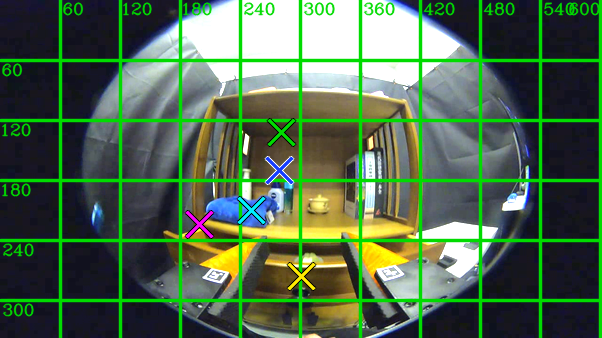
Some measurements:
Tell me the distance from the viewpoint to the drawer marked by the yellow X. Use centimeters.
~16.2 cm.
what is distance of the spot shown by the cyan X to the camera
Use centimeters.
~32.7 cm.
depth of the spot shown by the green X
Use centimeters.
~54.7 cm.
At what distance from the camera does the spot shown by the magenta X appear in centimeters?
~27.5 cm.
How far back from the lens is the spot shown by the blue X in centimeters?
~57.8 cm.
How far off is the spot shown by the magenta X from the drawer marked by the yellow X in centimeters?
~27.4 cm.
